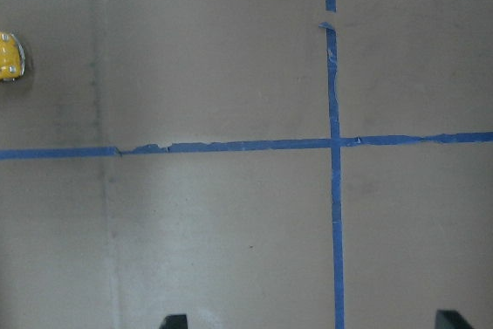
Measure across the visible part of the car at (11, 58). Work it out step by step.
True size ≈ 4.9 cm
Endpoints: (11, 33), (11, 80)
Apparent size = 80 − 33 = 47 px
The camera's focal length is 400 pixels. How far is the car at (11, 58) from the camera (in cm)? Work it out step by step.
Distance from the camera = focal length × true size ÷ apparent size = 400 × 4.9 ÷ 47 = 41.7 cm
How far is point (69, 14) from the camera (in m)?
0.43
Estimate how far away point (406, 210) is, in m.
0.43
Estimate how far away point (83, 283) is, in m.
0.45
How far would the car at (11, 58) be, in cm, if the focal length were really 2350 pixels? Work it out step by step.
Distance from the camera = focal length × true size ÷ apparent size = 2350 × 4.9 ÷ 47 = 245.0 cm
